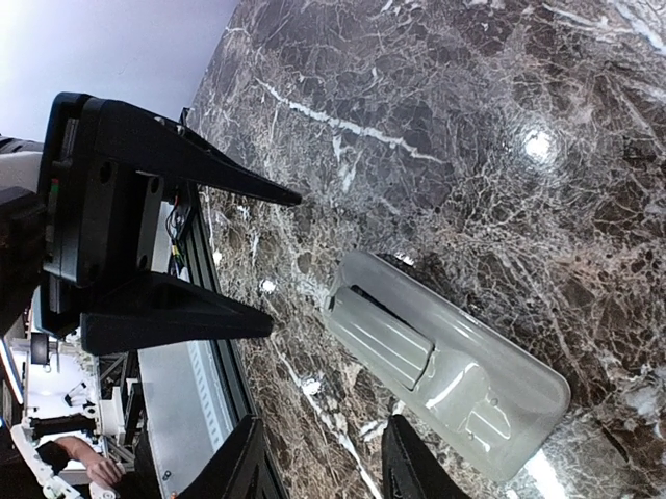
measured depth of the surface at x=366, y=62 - 217 mm.
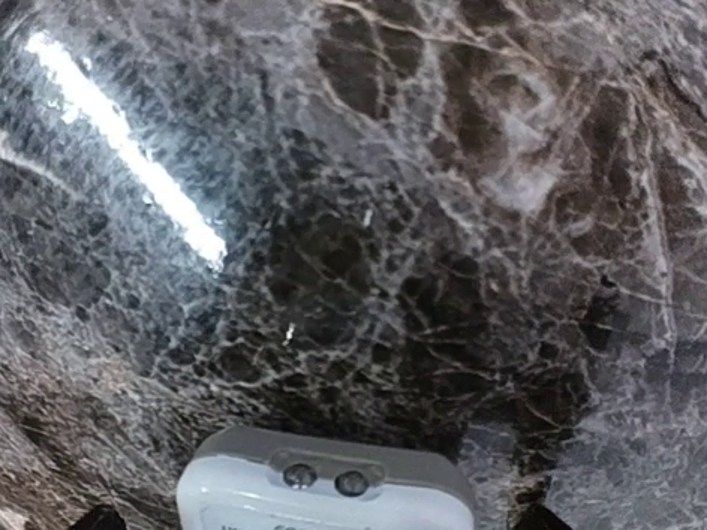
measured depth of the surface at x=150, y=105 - 72 mm.
